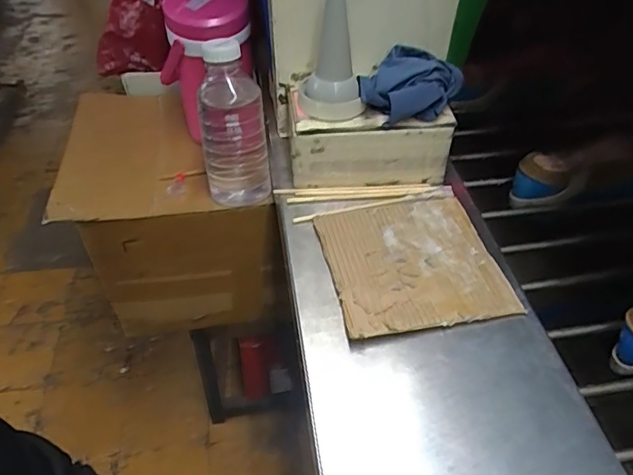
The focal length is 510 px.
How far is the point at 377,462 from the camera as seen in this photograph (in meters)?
0.408

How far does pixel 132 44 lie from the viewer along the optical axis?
94.2 cm

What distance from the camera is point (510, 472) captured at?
40.1 cm

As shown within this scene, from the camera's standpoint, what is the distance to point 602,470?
40.5 cm

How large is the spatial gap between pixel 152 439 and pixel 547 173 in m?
1.074

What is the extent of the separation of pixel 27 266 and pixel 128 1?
1058 millimetres

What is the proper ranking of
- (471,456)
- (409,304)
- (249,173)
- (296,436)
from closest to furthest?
(471,456) < (409,304) < (249,173) < (296,436)

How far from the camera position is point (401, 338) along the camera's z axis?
0.490 metres

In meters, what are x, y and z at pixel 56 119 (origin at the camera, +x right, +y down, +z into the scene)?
(-1.166, -0.529, 2.302)

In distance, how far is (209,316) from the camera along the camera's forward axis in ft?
3.047

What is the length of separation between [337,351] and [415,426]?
0.099 m

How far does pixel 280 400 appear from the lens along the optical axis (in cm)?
124.6

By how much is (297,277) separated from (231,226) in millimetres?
261

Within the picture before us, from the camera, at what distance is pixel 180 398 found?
50.82 inches

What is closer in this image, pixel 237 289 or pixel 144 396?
pixel 237 289

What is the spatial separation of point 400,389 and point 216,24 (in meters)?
0.537

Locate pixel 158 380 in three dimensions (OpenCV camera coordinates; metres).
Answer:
(-0.408, 0.370, 1.331)

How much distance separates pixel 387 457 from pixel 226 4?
2.132 ft

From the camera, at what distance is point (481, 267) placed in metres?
0.555

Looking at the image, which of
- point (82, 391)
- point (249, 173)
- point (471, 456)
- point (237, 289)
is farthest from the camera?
point (82, 391)

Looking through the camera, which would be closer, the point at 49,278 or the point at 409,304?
the point at 409,304

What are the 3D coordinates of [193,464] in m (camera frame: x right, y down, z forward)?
(-0.292, 0.538, 1.218)

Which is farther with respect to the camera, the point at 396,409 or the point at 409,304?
the point at 409,304
